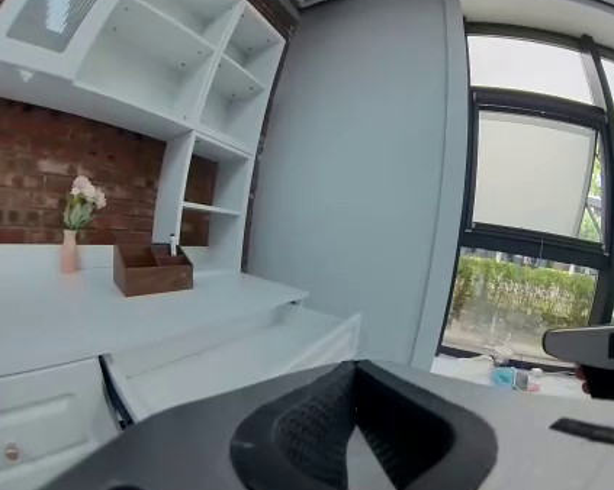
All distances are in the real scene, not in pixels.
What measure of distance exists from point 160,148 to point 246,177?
41.2cm

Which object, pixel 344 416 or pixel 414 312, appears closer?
pixel 344 416

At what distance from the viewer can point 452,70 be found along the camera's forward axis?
74.6 centimetres

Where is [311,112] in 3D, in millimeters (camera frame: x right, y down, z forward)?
(4, -772, 1181)

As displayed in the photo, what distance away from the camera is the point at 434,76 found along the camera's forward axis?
0.799 meters

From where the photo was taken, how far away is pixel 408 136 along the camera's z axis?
2.862 ft

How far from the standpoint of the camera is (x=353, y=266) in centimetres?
100.8

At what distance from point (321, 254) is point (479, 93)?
132.6cm

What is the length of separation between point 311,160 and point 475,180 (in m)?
0.907

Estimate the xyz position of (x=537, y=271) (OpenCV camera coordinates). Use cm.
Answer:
(117.2, 13.1, 74.6)

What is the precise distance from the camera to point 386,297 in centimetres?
91.3

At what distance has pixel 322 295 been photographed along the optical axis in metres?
1.099

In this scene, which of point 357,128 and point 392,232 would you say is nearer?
point 392,232

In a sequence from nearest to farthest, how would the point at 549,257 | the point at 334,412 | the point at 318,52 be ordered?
the point at 334,412
the point at 549,257
the point at 318,52

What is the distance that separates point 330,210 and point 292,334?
24.76 inches

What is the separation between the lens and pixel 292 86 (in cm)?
128.2

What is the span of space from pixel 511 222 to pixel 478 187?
0.265 m

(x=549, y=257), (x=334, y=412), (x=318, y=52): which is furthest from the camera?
(x=318, y=52)

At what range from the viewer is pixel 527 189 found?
79.7cm

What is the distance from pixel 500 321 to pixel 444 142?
0.972 m

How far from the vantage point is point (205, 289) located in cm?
65.4

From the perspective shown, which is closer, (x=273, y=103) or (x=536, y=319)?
(x=536, y=319)

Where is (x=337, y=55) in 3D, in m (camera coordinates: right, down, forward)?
(0.137, -1.166, 1.108)
